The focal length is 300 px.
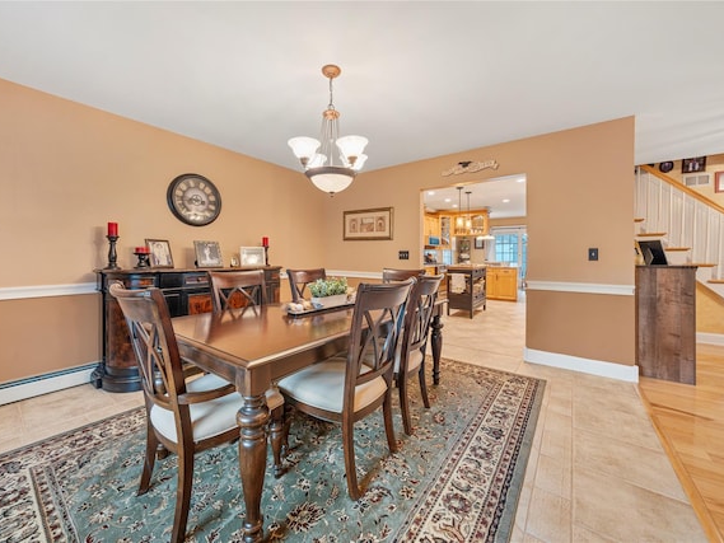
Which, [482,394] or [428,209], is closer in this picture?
[482,394]

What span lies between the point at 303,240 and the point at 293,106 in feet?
7.52

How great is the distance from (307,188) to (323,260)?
1175mm

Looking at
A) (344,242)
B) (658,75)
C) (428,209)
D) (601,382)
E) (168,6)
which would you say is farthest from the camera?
(428,209)

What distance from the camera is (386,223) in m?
4.33

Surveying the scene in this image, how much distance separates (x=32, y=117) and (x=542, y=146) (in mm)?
4578

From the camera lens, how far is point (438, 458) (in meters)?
1.66

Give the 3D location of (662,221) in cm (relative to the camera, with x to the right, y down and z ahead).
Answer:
(395, -65, 416)

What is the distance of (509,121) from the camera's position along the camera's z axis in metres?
2.91

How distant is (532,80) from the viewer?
7.42ft

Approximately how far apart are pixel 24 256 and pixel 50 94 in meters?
1.32

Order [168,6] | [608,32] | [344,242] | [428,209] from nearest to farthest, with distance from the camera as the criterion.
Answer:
[168,6] < [608,32] < [344,242] < [428,209]

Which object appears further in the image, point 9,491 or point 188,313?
point 188,313

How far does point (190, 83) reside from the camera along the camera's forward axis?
217 centimetres

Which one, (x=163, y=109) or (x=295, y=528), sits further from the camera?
(x=163, y=109)

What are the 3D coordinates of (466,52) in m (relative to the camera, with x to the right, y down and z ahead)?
(0.65, -1.39, 1.93)

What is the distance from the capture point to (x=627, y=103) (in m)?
2.62

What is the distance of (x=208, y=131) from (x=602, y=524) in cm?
399

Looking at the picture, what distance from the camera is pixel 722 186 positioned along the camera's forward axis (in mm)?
4405

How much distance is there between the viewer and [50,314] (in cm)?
231

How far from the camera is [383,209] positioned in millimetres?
4347

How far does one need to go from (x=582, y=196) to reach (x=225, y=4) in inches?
130

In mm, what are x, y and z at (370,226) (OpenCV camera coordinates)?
(111, -665, 4470)
